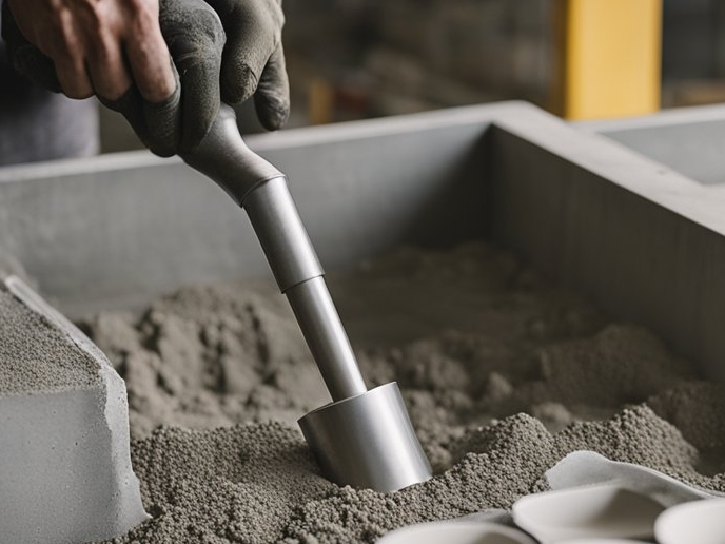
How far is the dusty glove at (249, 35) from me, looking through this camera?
1.26 metres.

